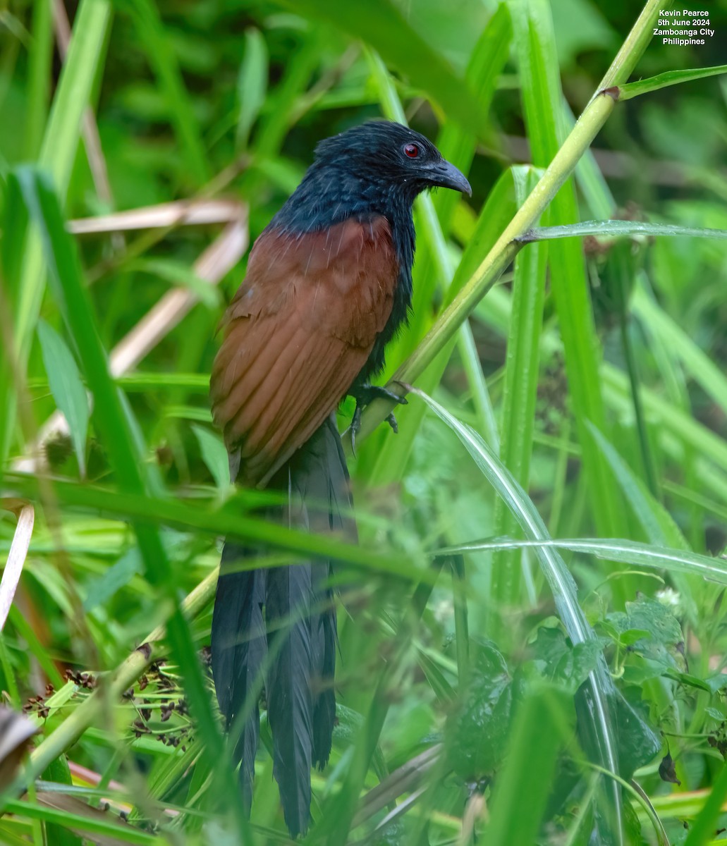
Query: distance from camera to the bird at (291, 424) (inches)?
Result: 30.7 inches.
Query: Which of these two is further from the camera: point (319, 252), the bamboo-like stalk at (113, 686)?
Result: Point (319, 252).
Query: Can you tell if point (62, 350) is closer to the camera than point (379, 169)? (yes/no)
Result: Yes.
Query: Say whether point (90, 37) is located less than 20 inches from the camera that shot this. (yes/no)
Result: No.
